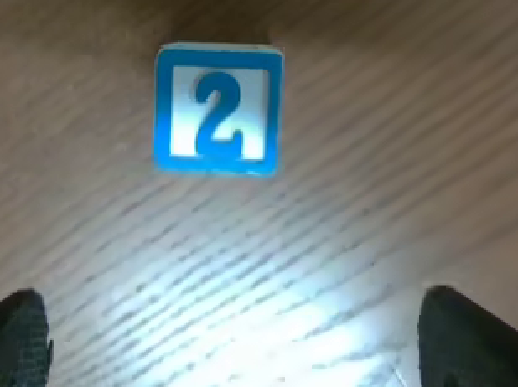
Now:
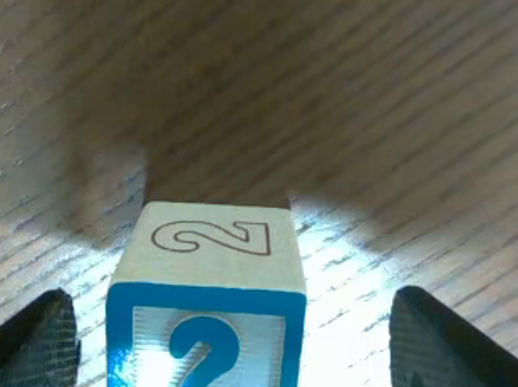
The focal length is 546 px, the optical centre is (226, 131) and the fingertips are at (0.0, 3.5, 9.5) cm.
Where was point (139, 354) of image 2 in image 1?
[177, 102]
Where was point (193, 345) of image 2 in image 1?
[211, 94]
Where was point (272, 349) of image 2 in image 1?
[262, 95]
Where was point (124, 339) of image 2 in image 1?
[168, 91]
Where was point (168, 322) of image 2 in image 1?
[195, 77]
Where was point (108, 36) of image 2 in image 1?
out of view
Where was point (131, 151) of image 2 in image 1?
[161, 7]
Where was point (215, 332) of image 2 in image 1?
[225, 83]
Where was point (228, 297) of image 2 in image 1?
[233, 57]
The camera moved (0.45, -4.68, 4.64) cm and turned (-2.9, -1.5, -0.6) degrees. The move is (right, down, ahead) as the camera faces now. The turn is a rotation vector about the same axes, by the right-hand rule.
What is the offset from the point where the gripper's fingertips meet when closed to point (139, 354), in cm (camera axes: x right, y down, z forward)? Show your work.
In image 1: (177, 102)
Lens distortion: small
Without the rotation = (177, 102) rotated by (2.9, 1.5, 0.6) degrees = (192, 74)
Shift in y = 74 − 354 = -280 px
Pixels from centre = 74 − 131 = -57 px
Depth = (focal length × move down − pixels from centre × move ahead) ÷ shift = (546 × (-4.68) − (-57) × 4.64) ÷ (-280) = (-2555.28 − (-264.48)) ÷ (-280) = -2290.8 ÷ (-280) = 8.2 cm
Right of the camera = (x − centre x) × depth ÷ focal length = (139 − 226) × 8.2 ÷ 546 = -1.3 cm
Down from the camera = (y − centre y) × depth ÷ focal length = (354 − 131) × 8.2 ÷ 546 = 3.3 cm
From the fingertips = (right, down, depth) − fingertips = (-1.3, 3.3, 8.2) − (0.0, 3.5, 9.5) = (-1.3, -0.2, -1.3) cm
Would the fingertips close on that exact spot? yes
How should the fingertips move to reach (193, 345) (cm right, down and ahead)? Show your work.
In image 1: (211, 94)
Lens distortion: small
Without the rotation = (211, 94) rotated by (2.9, 1.5, 0.6) degrees = (226, 66)
Shift in y = 66 − 345 = -279 px
Pixels from centre = 66 − 131 = -65 px
Depth = (focal length × move down − pixels from centre × move ahead) ÷ shift = (546 × (-4.68) − (-65) × 4.64) ÷ (-279) = (-2555.28 − (-301.6)) ÷ (-279) = -2253.68 ÷ (-279) = 8.1 cm
Right of the camera = (x − centre x) × depth ÷ focal length = (193 − 226) × 8.1 ÷ 546 = -0.5 cm
Down from the camera = (y − centre y) × depth ÷ focal length = (345 − 131) × 8.1 ÷ 546 = 3.2 cm
From the fingertips = (right, down, depth) − fingertips = (-0.5, 3.2, 8.1) − (0.0, 3.5, 9.5) = (-0.5, -0.3, -1.4) cm
Would the fingertips close on that exact spot? yes
